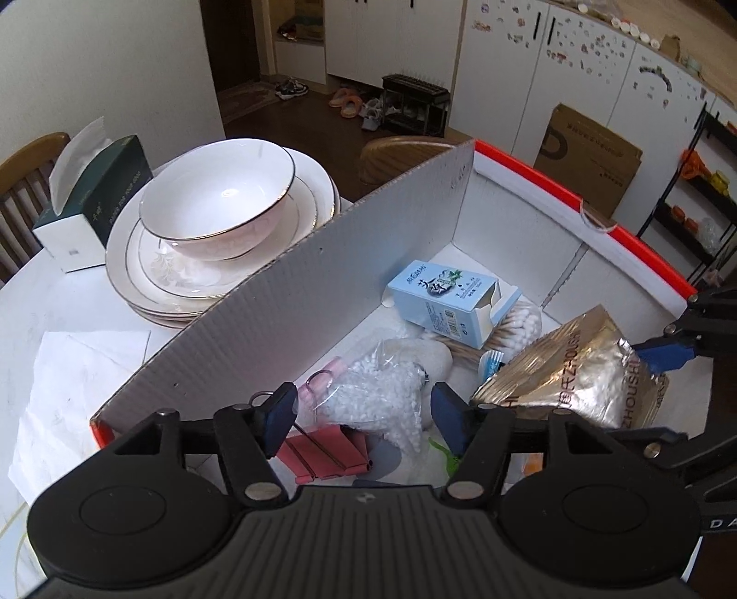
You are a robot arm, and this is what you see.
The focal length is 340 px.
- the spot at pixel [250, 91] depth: 2.26 m.
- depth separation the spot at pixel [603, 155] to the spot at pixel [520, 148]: 0.42 m.
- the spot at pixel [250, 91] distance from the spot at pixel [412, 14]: 1.50 m.
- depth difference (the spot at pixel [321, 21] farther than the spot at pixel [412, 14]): 0.39 m.
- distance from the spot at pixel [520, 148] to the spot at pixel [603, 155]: 0.50 m.
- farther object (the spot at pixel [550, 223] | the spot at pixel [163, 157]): The spot at pixel [163, 157].
